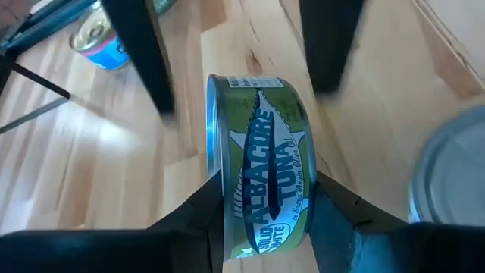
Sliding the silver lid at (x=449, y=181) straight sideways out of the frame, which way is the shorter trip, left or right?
right

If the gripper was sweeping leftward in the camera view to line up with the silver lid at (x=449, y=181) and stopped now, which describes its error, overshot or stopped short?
overshot

